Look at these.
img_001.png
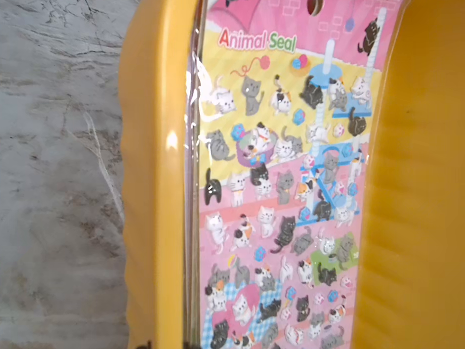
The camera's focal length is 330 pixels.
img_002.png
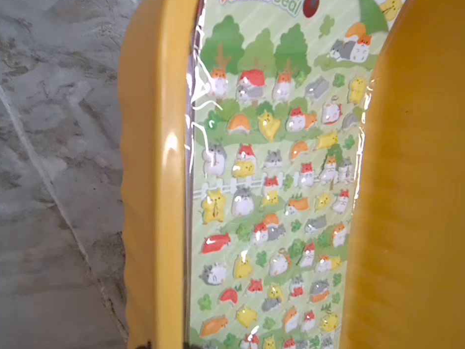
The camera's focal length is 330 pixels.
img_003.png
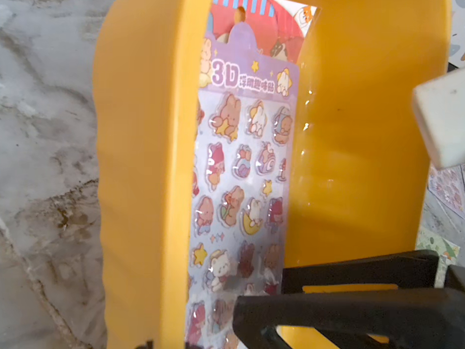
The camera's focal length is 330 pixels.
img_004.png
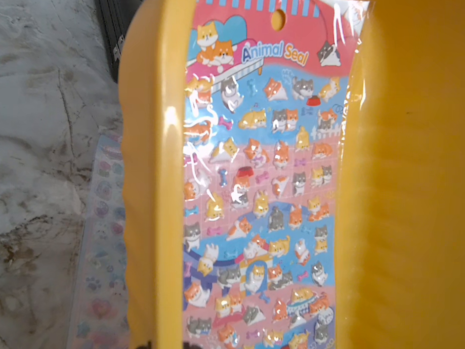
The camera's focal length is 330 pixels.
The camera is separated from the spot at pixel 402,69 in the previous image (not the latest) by 0.177 m.
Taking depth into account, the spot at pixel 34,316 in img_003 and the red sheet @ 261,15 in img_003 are 0.176 m apart.
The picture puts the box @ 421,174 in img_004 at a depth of 0.171 m.
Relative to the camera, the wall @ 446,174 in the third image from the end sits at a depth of 0.164 m.
